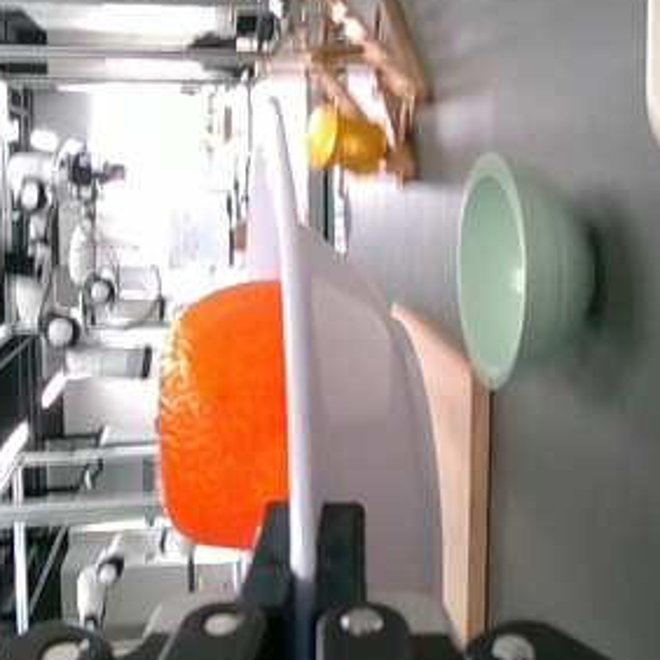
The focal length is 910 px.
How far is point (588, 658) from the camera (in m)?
0.11
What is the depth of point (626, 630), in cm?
49.7
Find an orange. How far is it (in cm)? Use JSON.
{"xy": [218, 413], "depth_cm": 19.9}
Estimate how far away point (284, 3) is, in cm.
115.7
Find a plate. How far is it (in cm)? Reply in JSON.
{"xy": [354, 387], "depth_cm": 18.1}
